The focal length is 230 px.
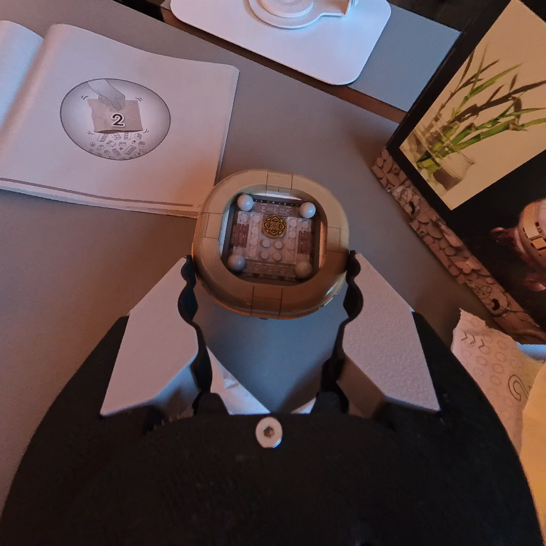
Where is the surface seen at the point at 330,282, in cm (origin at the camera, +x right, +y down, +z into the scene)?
(3.3, 0.5, 13.1)

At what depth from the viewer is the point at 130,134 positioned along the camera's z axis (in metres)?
0.209

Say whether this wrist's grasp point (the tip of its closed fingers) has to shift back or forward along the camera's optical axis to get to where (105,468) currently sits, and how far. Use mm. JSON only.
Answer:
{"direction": "back", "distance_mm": 108}

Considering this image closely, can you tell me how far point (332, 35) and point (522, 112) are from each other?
0.241 metres

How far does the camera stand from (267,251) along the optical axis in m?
0.142

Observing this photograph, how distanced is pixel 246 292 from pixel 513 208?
16.8 centimetres

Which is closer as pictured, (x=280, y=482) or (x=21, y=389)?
(x=280, y=482)

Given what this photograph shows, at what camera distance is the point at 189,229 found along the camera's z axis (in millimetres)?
191

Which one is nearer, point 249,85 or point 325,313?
point 325,313

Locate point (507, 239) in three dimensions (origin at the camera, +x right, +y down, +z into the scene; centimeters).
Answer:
(15.3, -2.2, 14.9)

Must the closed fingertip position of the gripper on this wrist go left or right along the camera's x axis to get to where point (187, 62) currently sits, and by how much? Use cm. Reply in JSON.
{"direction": "left", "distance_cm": 8.6}

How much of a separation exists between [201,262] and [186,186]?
105 millimetres

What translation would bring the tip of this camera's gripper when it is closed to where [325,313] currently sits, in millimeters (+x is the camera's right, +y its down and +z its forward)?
(43, 45, 27)

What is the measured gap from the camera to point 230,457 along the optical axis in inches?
1.83

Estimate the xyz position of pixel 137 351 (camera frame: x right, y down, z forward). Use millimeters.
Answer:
(-43, 25, 73)

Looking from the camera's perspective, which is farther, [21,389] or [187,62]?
[187,62]

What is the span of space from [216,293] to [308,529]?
0.337 feet

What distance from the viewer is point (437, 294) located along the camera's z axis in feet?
0.626

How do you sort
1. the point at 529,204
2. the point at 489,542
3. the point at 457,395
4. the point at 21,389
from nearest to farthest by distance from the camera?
the point at 489,542
the point at 457,395
the point at 529,204
the point at 21,389

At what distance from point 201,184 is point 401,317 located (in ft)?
0.606

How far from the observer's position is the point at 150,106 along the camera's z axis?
8.60 inches

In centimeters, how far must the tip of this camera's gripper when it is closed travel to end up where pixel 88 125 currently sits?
20.6

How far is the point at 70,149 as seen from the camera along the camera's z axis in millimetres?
196

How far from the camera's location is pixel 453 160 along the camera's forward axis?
0.506ft

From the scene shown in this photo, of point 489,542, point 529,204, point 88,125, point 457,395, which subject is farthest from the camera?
point 88,125

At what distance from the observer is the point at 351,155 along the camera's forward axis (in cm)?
22.2

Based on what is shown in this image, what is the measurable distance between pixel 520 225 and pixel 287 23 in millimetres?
302
